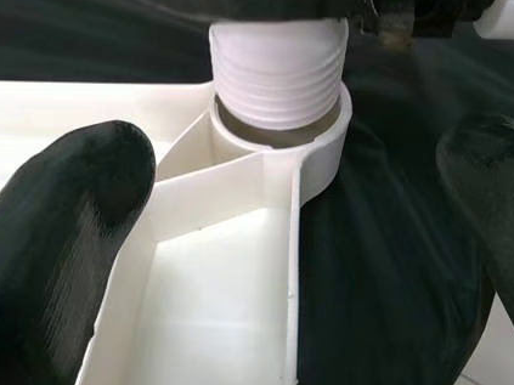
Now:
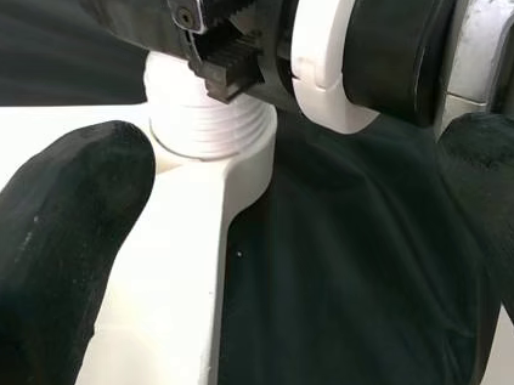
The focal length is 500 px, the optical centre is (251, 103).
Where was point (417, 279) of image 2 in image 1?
[420, 235]
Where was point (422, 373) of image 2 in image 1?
[423, 324]
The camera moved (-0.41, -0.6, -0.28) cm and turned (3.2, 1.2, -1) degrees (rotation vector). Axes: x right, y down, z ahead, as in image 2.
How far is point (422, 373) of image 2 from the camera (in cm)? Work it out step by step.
In image 1: (423, 324)
Lens distortion: small
Without the rotation = (423, 324) rotated by (-3.2, -1.2, 1) degrees = (412, 360)
Shift in y = 360 - 373 = -13 px
Pixels from centre = 360 - 103 = 257 px
Depth = (focal length * move down - pixels from centre * move ahead) / shift = (500 * (-0.6) - 257 * (-0.28)) / (-13) = (-300 - (-71.96)) / (-13) = -228.04 / (-13) = 17.5 cm
